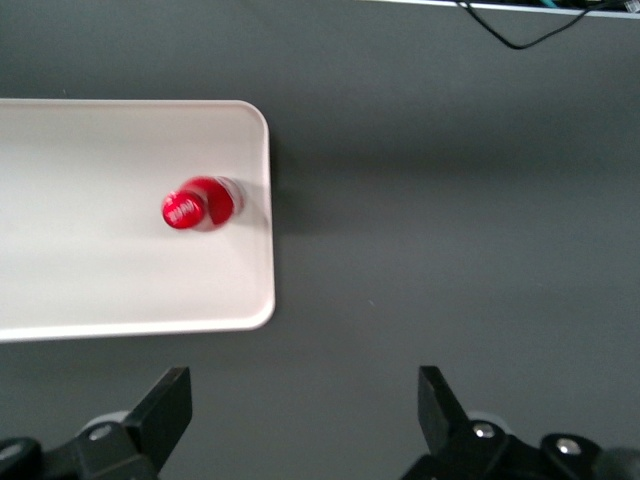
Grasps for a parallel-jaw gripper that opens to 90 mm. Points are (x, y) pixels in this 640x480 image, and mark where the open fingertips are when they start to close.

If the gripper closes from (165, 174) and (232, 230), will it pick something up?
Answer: Yes

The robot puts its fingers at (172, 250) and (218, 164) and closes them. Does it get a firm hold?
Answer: Yes

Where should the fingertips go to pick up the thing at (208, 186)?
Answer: [[155, 183], [239, 220]]

